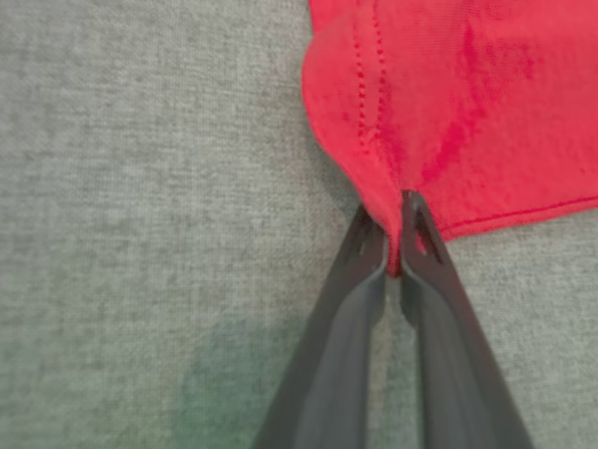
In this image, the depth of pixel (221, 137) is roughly 91 mm.
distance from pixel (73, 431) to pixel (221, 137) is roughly 60 mm
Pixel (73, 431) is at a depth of 82 mm.
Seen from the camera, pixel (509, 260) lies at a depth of 92 mm.
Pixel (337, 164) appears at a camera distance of 93 mm.
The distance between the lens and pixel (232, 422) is 84 mm.
